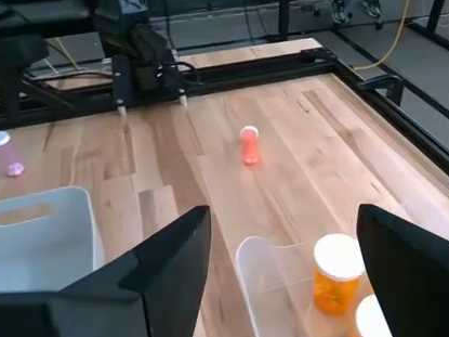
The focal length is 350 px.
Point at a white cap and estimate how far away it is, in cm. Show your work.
Position in the image: (337, 248)
Edges: (332, 234), (345, 281)
Size in pixels = sqrt((345 - 332)^2 + (281 - 234)^2) = 49 px
Physical size: about 4.3 cm
Distance = focal length * physical size / size in pixels = 350 * 4.3 / 49 = 30.7 cm
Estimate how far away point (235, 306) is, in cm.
34.0
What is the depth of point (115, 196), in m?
0.46
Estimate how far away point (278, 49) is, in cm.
79.8
